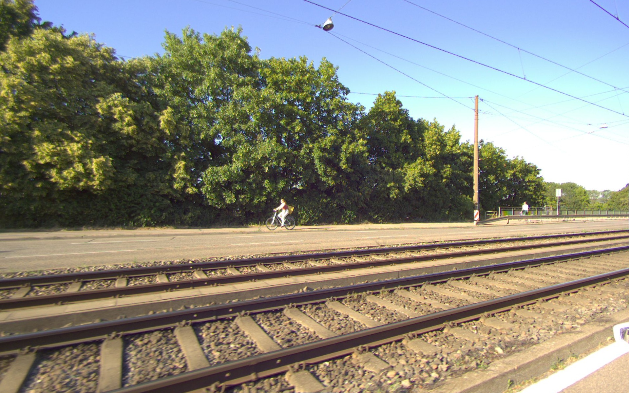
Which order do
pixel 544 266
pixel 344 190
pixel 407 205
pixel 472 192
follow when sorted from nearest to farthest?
pixel 544 266 → pixel 344 190 → pixel 407 205 → pixel 472 192

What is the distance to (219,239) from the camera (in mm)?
13632

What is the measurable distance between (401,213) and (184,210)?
55.3 ft

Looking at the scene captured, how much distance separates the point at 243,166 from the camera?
19.9 m

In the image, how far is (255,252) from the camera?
964 centimetres

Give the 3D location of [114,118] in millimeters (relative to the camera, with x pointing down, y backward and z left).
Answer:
(-4238, -17617, 11046)

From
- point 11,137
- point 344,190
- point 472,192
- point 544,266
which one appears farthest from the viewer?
point 472,192

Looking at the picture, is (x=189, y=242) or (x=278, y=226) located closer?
(x=189, y=242)

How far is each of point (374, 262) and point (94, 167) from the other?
15361 millimetres

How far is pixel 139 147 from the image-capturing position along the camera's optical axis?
61.4ft

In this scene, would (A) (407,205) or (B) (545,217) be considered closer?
(A) (407,205)

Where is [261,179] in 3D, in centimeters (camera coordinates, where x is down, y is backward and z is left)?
(-128, -2243, 384)

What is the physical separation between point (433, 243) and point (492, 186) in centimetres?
3041

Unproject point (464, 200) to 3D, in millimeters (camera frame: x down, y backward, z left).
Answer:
(183, -30788, -14069)

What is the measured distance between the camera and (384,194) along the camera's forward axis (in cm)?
2477

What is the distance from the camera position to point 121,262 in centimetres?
793

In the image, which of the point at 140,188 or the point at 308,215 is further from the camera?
the point at 308,215

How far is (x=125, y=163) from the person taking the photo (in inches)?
743

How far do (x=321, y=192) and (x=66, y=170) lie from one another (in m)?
14.6

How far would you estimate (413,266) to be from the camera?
659cm

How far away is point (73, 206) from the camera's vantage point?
17.1m

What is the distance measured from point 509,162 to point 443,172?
15235 millimetres

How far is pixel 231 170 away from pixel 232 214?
2.84 meters
